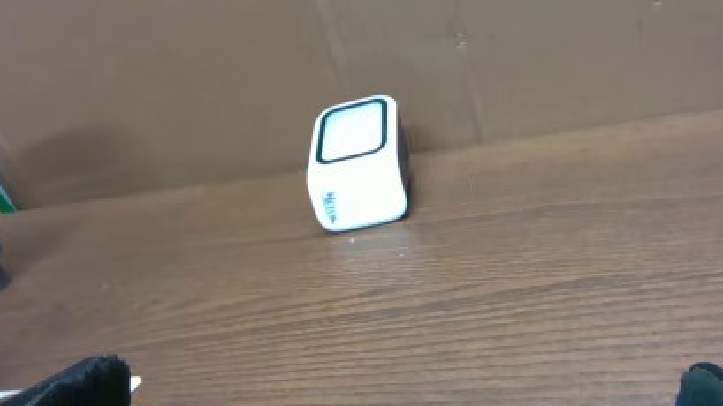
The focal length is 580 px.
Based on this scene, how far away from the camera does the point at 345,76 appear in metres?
0.657

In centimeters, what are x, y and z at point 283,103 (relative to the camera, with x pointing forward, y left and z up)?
(70.8, 9.4, 12.3)

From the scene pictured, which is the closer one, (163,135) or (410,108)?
(410,108)

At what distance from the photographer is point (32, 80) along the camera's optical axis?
838 mm

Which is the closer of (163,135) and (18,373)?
(18,373)

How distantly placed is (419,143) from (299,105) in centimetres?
15.5

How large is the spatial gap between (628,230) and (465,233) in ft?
0.426

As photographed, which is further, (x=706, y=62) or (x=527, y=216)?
(x=706, y=62)

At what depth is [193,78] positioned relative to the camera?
0.736m

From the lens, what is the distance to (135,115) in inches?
31.66

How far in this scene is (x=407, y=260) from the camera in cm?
47.5

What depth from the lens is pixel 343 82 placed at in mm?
661

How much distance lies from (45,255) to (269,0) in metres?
0.429

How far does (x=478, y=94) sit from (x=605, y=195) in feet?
0.653

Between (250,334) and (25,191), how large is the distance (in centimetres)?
70.5

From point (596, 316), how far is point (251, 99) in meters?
0.508

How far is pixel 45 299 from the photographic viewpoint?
2.076ft

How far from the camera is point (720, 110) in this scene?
524 mm

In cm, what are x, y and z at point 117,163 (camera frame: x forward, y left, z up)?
(86.5, 35.5, 5.9)

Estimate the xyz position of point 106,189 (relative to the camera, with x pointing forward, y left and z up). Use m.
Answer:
(0.902, 0.385, 0.021)

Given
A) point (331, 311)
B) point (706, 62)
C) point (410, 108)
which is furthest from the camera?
point (410, 108)

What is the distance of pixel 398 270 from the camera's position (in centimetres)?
46.6

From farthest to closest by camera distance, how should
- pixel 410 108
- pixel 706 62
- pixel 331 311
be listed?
1. pixel 410 108
2. pixel 706 62
3. pixel 331 311
